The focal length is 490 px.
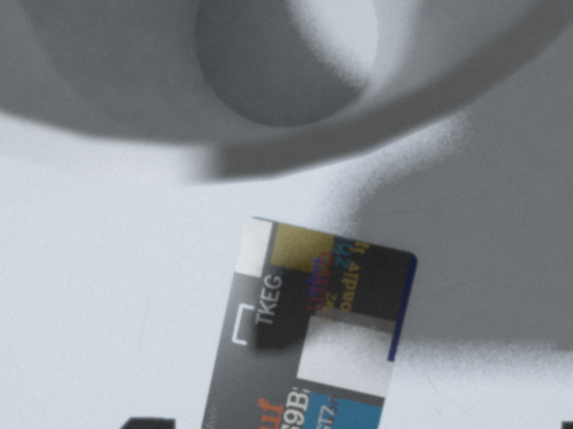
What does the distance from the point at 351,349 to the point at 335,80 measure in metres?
0.081

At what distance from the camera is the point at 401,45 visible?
0.107 metres

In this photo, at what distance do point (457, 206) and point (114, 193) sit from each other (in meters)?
0.104

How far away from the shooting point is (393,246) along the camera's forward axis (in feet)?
0.486

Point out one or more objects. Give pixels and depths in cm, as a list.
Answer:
- card (308,331): 15.1 cm

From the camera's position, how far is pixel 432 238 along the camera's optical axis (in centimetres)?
14.7

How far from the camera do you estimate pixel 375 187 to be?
14.7 centimetres

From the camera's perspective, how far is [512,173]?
144 mm

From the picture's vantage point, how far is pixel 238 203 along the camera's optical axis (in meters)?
0.151

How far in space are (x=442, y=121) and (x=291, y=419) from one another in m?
0.103

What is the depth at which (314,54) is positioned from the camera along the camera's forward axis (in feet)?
0.466

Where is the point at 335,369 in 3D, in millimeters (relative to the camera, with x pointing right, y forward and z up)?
(15, 151, -48)

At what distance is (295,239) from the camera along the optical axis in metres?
0.149

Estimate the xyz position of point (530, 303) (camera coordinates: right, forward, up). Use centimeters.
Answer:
(7.4, 14.6, -2.7)

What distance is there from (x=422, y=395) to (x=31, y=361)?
0.123m
